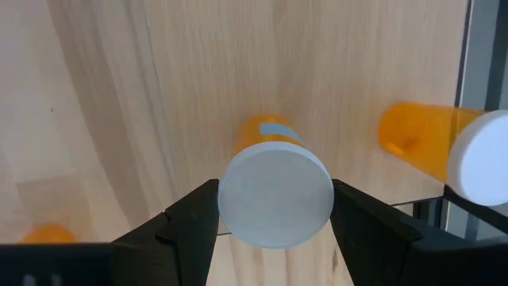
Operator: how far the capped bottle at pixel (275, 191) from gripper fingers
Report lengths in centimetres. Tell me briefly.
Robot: Something like 1.4cm.
